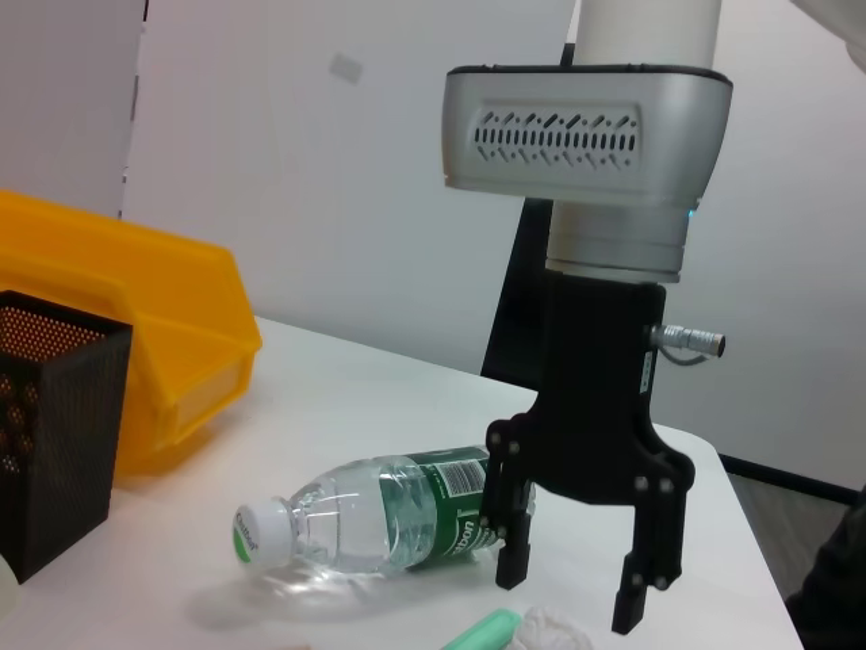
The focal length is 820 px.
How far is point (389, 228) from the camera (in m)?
0.830
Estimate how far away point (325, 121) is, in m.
0.806
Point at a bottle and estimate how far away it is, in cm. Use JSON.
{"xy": [371, 519], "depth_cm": 41.3}
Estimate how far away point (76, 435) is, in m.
0.385
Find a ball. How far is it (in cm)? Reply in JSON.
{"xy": [548, 630], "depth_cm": 37.6}
